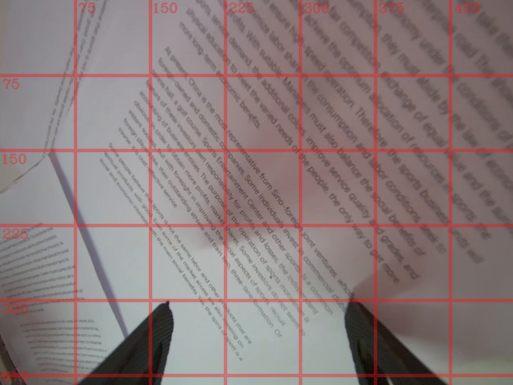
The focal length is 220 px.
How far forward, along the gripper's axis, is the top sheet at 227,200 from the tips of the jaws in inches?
1.4 in
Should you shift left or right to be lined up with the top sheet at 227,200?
left
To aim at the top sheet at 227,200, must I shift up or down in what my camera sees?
up
